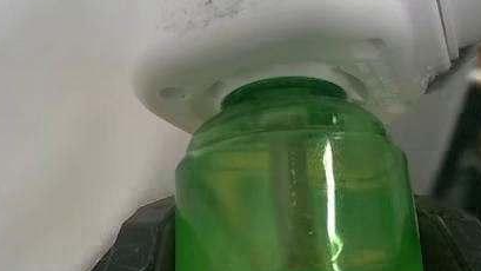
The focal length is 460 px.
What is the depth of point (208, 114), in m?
0.088
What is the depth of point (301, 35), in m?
0.068
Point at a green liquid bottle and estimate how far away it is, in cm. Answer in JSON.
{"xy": [298, 206], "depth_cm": 6.6}
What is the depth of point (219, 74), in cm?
7.6
